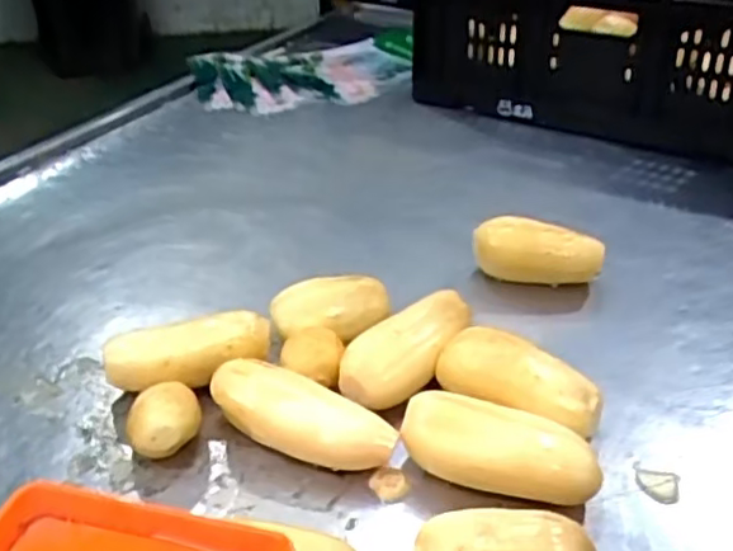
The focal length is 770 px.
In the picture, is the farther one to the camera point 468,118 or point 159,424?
point 468,118

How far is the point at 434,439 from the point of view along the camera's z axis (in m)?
0.635

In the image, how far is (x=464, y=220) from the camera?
1.017 metres

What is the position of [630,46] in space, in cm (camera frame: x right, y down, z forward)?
(41.0, -35.5, 119.8)

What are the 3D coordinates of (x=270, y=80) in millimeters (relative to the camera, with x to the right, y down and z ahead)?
(-188, -383, 1522)

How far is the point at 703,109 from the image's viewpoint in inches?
46.38

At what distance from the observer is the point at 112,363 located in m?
0.728

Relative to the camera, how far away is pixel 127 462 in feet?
2.235

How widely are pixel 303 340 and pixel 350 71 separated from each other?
0.905m

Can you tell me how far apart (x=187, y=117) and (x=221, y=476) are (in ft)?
2.731

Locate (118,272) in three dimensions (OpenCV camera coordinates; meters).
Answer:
(-0.299, -0.004, 0.933)

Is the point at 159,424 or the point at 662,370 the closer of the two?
the point at 159,424

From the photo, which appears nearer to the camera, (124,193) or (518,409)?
(518,409)

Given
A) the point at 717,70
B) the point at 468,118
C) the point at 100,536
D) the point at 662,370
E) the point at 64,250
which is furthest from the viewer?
the point at 468,118

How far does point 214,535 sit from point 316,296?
0.355 meters

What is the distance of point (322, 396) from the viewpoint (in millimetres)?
690

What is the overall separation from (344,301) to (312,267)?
20.1cm

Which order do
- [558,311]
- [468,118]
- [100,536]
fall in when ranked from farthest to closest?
[468,118]
[558,311]
[100,536]

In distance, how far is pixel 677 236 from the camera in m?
0.998

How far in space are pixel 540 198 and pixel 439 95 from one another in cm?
40.6

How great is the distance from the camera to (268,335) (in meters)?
0.766

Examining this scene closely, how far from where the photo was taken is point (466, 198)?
1060 millimetres

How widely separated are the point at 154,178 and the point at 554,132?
0.654 meters
